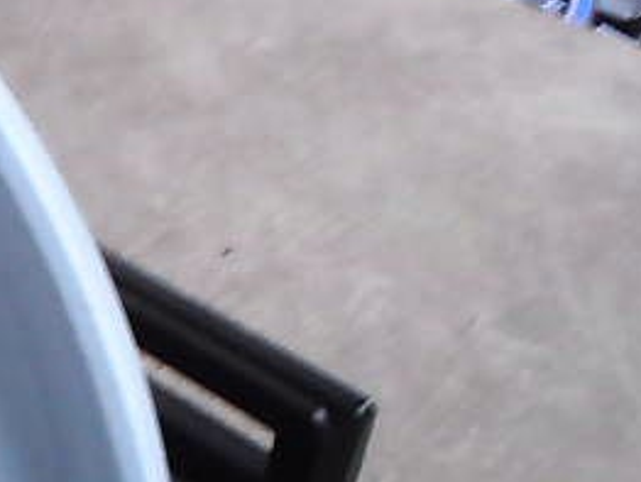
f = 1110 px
[INFO] the surface at [546, 431] distance to camera: 17.4 inches
[INFO] the surface at [326, 480] distance to camera: 12.9 inches
[INFO] the surface at [598, 351] distance to camera: 19.2 inches
[INFO] the surface at [593, 42] distance to camera: 29.7 inches
[INFO] the surface at [8, 480] distance to camera: 5.5 inches
